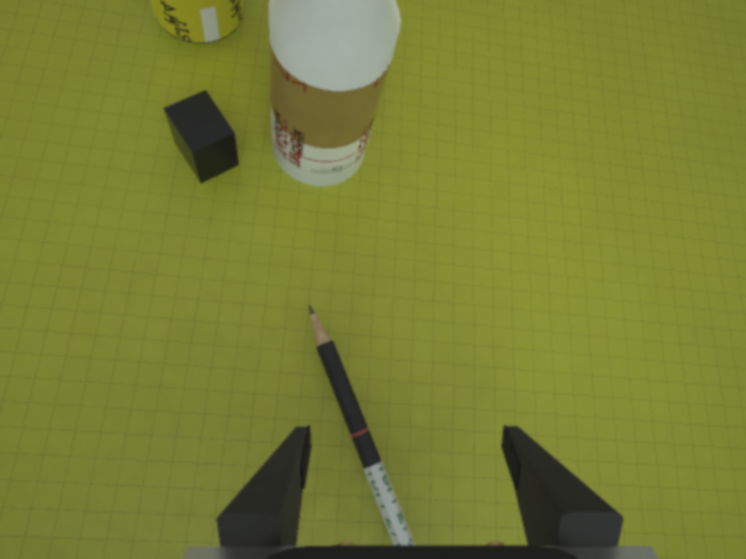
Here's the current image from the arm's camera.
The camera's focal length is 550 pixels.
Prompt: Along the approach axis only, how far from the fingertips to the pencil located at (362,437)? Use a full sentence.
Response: Counting only the direction the gripper points, the pencil located at (362,437) is ahead of the jaw tips by 70 mm.

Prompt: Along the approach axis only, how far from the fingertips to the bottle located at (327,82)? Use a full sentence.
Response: Counting only the direction the gripper points, the bottle located at (327,82) is ahead of the jaw tips by 91 mm.

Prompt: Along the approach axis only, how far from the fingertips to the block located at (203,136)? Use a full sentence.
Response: Counting only the direction the gripper points, the block located at (203,136) is ahead of the jaw tips by 133 mm.

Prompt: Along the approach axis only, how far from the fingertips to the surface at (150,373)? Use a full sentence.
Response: Counting only the direction the gripper points, the surface at (150,373) is ahead of the jaw tips by 83 mm.

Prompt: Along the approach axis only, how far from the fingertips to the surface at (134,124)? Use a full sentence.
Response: Counting only the direction the gripper points, the surface at (134,124) is ahead of the jaw tips by 168 mm.

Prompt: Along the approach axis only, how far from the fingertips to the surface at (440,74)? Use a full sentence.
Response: Counting only the direction the gripper points, the surface at (440,74) is ahead of the jaw tips by 227 mm.

